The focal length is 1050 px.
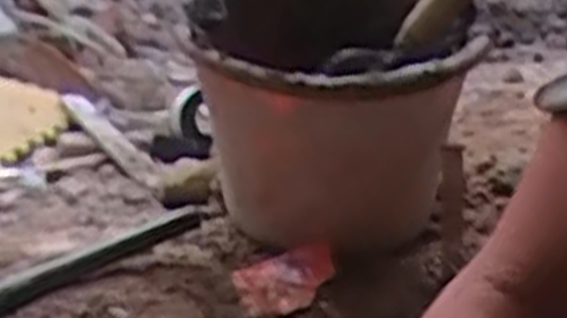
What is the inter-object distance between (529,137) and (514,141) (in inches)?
0.94

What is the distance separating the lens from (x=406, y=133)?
2.732 ft

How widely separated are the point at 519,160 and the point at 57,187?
485 mm

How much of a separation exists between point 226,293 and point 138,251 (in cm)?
8.1

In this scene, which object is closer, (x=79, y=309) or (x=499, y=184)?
(x=79, y=309)

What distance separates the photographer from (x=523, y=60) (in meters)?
1.665

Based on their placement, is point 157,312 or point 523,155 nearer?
point 157,312

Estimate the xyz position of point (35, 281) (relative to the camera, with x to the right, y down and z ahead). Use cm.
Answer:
(-19.6, 9.7, 82.6)

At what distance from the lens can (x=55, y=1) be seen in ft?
5.894

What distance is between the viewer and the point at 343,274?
84.0 centimetres

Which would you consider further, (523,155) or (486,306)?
(523,155)

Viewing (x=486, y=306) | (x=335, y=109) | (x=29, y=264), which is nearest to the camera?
(x=486, y=306)

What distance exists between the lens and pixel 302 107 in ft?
2.534

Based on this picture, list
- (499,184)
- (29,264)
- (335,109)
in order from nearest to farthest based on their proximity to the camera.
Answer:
(335,109) → (29,264) → (499,184)

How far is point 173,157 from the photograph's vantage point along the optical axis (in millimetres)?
1189

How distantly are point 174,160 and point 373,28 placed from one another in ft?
0.992

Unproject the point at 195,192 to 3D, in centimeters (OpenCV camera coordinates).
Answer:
(-8.5, 3.3, 102.2)

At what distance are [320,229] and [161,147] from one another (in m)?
0.404

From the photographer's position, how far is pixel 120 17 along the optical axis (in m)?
1.874

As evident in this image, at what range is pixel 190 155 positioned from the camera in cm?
117.5

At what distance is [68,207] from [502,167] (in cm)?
43.9

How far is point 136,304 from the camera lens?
804 millimetres

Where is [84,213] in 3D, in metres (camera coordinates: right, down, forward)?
(-0.202, 0.056, 1.060)
